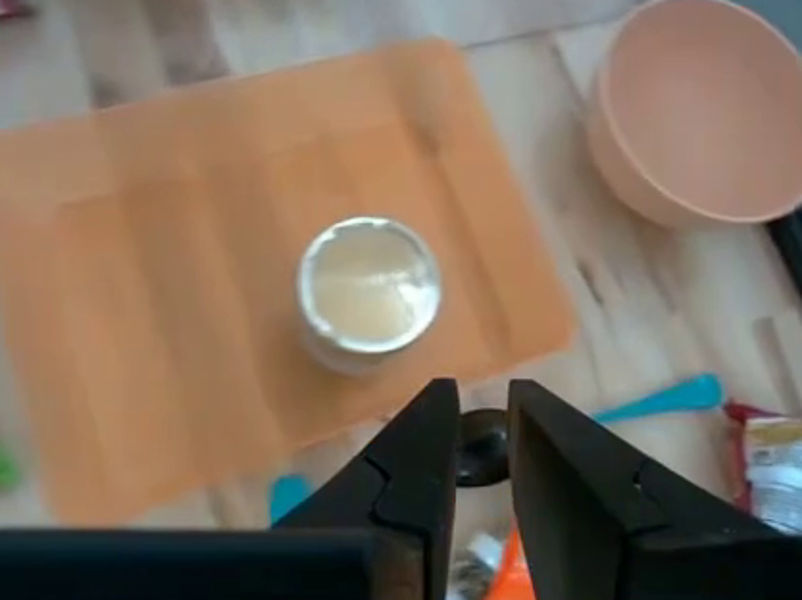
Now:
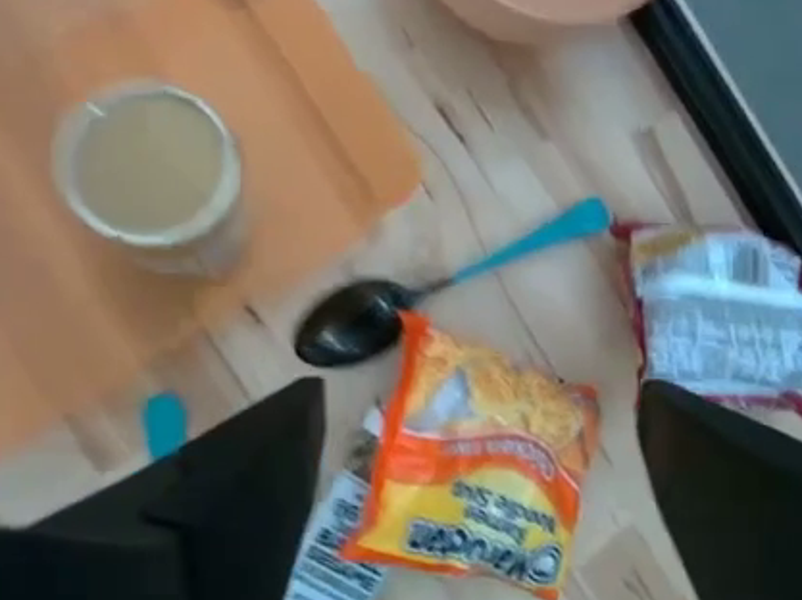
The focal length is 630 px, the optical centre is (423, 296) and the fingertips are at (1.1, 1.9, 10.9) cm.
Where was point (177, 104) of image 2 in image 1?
[399, 239]
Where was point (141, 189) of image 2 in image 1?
[356, 302]
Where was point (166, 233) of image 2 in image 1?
[369, 343]
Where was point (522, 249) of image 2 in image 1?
[639, 410]
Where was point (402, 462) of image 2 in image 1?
[513, 595]
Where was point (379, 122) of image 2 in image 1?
[543, 276]
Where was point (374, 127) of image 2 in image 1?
[534, 280]
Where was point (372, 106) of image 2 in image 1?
[538, 262]
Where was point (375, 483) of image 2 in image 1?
out of view
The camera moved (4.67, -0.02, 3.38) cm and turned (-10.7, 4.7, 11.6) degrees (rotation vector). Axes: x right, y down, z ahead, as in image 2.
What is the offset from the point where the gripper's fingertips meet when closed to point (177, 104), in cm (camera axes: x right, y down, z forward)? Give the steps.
Same point in image 1: (399, 239)
Lens distortion: small
Without the rotation = (399, 239) rotated by (10.7, -4.7, -11.6) degrees = (322, 129)
Disparity in x = 322 - 177 = 145 px
Pixels from centre = 322 - 423 = -101 px
Depth = (focal length * move right - pixels from centre * move ahead) / disparity = (630 * 4.67 - (-101) * 3.38) / 145 = (2942.1 - (-341.38)) / 145 = 3283.48 / 145 = 22.6 cm
Right of the camera = (x - centre x) * depth / focal length = (177 - 423) * 22.6 / 630 = -8.8 cm
Down from the camera = (y - centre y) * depth / focal length = (104 - 296) * 22.6 / 630 = -6.9 cm
From the fingertips = (right, down, depth) - fingertips = (-8.8, -6.9, 22.6) - (1.1, 1.9, 10.9) = (-9.9, -8.8, 11.7) cm
Is that point where the fingertips would close? no
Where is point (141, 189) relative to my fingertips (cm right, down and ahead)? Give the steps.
Same point in image 1: (356, 302)
Lens distortion: small
Without the rotation = (356, 302) rotated by (10.7, -4.7, -11.6) degrees = (293, 202)
Disparity in x = 293 - 141 = 152 px
Pixels from centre = 293 - 423 = -130 px
Depth = (focal length * move right - pixels from centre * move ahead) / disparity = (630 * 4.67 - (-130) * 3.38) / 152 = (2942.1 - (-439.4)) / 152 = 3381.5 / 152 = 22.2 cm
Right of the camera = (x - centre x) * depth / focal length = (141 - 423) * 22.2 / 630 = -9.9 cm
Down from the camera = (y - centre y) * depth / focal length = (189 - 296) * 22.2 / 630 = -3.8 cm
From the fingertips = (right, down, depth) - fingertips = (-9.9, -3.8, 22.2) - (1.1, 1.9, 10.9) = (-11.0, -5.7, 11.3) cm
Is that point where the fingertips would close? no
